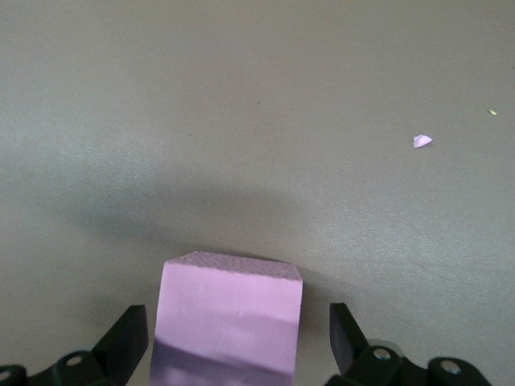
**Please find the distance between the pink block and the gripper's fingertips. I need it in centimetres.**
Roughly 4.0 cm.

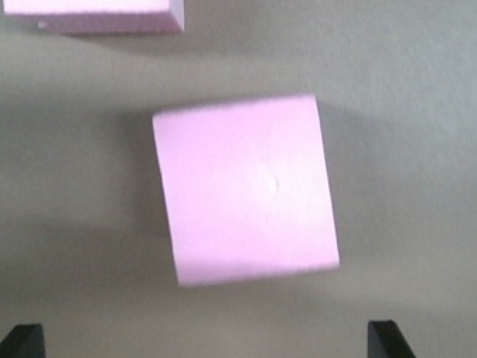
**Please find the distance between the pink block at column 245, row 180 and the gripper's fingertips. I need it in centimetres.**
Roughly 5.6 cm.

